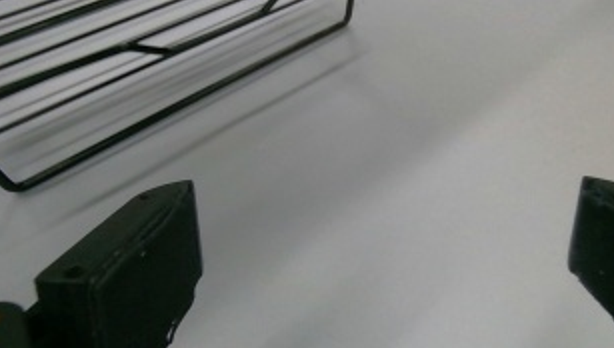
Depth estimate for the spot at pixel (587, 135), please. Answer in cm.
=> 21.8
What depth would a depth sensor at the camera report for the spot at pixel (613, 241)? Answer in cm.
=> 7.7
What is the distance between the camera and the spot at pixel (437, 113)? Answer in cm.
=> 22.7
